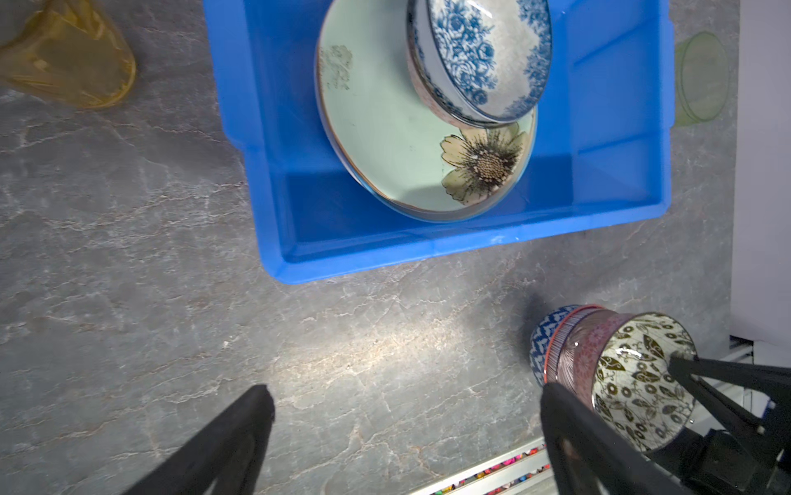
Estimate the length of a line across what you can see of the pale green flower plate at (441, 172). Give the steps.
Real size ≈ 19.6 cm
Opposite edges: (319, 38), (505, 195)
Size in pixels = √((505 - 319)² + (195 - 38)²) = 243 px
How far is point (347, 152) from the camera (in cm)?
21.5
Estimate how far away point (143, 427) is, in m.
0.230
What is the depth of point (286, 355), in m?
0.261
